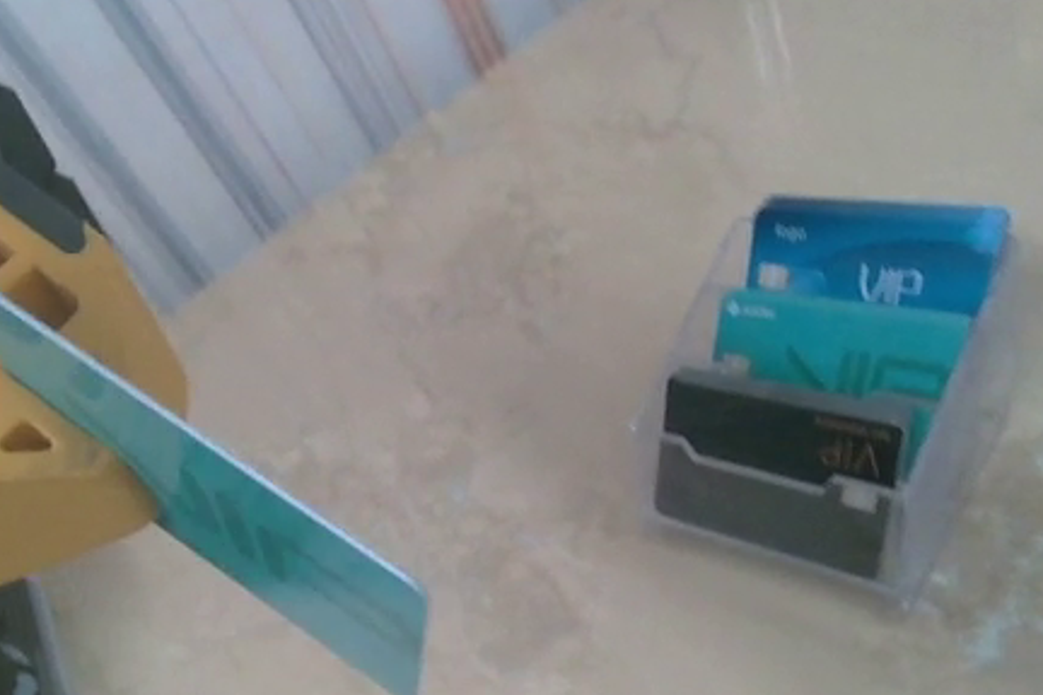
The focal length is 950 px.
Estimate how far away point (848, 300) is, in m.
0.35
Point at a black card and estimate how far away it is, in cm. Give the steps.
Pixel: (817, 440)
Edges: (667, 413), (901, 450)
Size in pixels = sqrt((901 - 667)^2 + (450 - 413)^2) = 237 px
Physical size: about 8.3 cm
Depth = focal length * physical size / size in pixels = 950 * 8.3 / 237 = 33.3 cm
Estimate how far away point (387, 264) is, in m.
0.60
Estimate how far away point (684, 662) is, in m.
0.34
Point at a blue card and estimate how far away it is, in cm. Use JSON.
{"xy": [317, 575], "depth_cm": 11.6}
